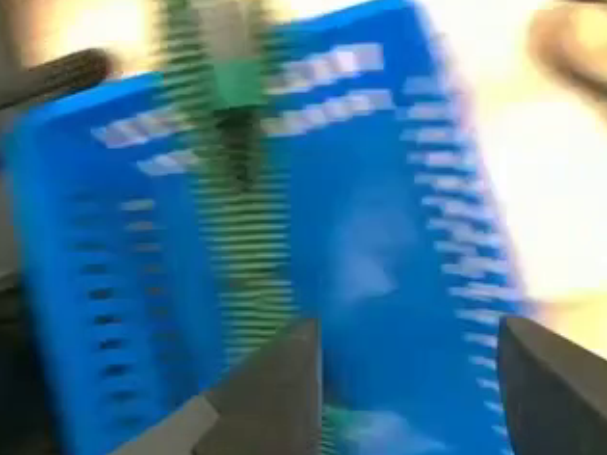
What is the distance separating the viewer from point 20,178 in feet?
0.576

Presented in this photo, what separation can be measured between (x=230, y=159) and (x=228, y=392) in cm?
9.1

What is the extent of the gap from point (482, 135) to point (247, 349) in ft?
0.341

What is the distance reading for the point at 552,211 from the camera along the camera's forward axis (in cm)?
19.7

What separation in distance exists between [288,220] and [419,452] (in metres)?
0.085

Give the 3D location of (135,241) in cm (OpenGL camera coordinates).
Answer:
(-5.3, -0.5, -20.5)

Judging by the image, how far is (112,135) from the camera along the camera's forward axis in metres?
0.183

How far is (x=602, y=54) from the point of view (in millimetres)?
198

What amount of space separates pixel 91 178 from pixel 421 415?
124 mm

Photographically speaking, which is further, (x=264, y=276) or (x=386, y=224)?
(x=386, y=224)

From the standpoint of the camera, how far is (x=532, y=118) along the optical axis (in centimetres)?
20.1

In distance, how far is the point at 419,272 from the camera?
0.200 meters

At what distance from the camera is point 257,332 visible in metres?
0.167

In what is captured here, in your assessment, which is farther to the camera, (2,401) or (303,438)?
(2,401)

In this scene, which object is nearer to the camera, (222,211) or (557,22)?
(222,211)

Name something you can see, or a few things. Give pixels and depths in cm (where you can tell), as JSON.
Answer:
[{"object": "blue basket", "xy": [372, 253], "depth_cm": 20.3}, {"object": "green braided cable", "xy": [226, 137]}]

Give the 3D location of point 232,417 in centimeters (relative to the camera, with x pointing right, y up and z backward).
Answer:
(-0.8, -2.1, -6.9)

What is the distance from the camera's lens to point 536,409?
0.280 ft
